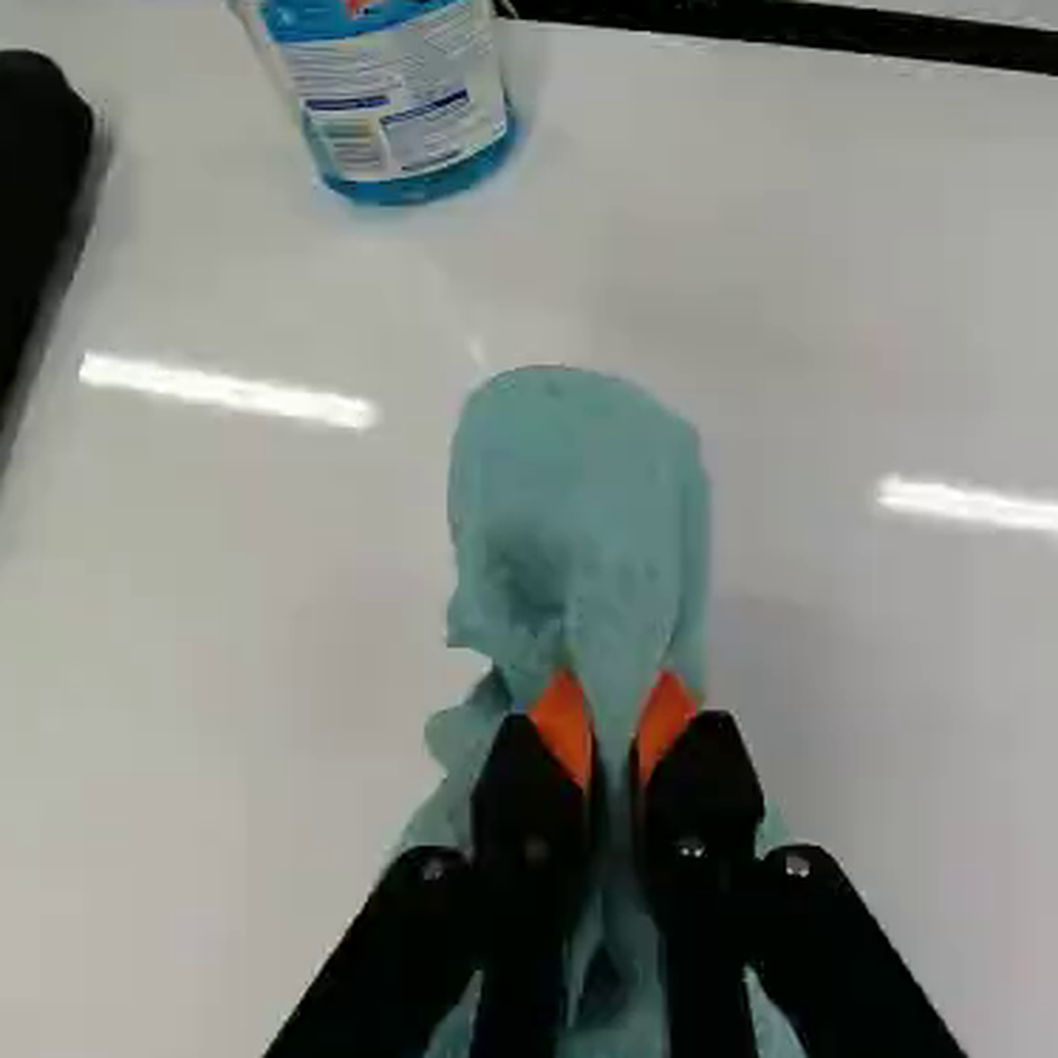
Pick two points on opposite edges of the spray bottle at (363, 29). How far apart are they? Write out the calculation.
Actual span ≈ 10.2 cm
Endpoints: (256, 44), (494, 11)
Span in the image = √((494 − 256)² + (44 − 11)²) = 240 px
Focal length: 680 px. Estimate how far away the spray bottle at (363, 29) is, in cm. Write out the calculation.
Distance = focal length × actual span ÷ span in the image = 680 × 10.2 ÷ 240 = 28.9 cm
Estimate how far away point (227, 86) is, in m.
0.39
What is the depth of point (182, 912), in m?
0.28
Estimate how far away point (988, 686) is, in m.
0.31
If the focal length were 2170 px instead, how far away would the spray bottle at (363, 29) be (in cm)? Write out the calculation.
Distance = focal length × actual span ÷ span in the image = 2170 × 10.2 ÷ 240 = 92.2 cm
